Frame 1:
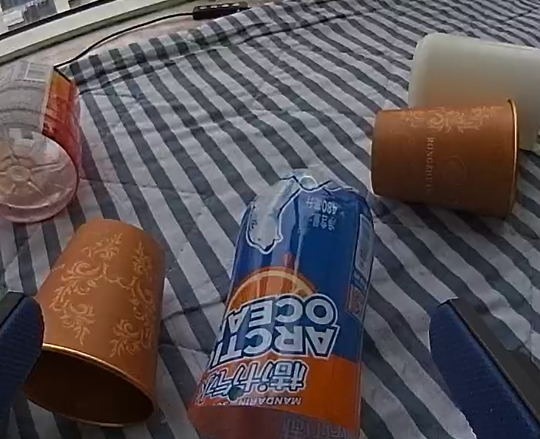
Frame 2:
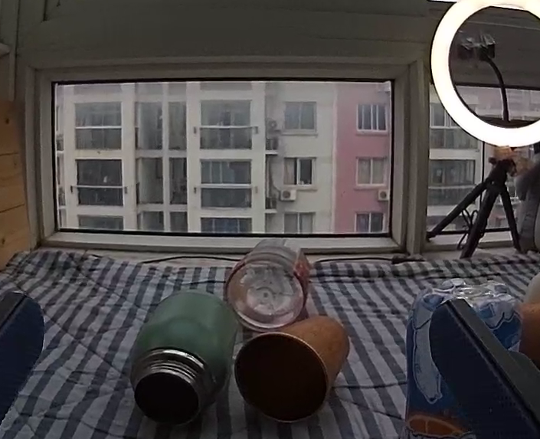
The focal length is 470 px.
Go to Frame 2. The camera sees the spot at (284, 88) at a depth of 807 mm.
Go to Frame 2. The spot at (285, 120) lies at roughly 819 mm from the camera.
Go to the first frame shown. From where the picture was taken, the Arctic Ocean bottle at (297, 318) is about 171 mm away.
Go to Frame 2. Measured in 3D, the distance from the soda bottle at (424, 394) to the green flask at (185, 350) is 161 mm.
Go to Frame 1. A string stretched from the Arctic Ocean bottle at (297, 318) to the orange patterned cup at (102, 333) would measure 74 mm.
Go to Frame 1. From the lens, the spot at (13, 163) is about 260 mm away.
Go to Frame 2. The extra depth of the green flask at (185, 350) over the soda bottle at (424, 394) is 84 mm.
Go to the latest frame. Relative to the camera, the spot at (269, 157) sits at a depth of 833 mm.
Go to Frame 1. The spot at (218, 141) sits 341 mm from the camera.
